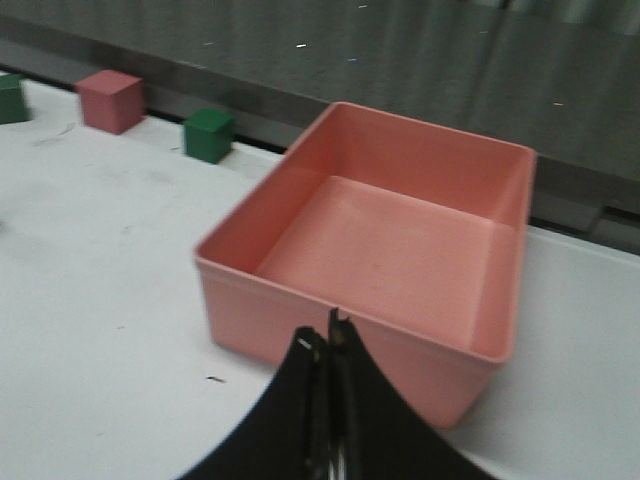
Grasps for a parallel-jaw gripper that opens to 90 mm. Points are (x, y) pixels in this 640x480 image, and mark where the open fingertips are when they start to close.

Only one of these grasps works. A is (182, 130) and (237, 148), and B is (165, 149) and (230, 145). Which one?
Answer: A

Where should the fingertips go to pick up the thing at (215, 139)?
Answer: [[180, 135], [230, 151]]

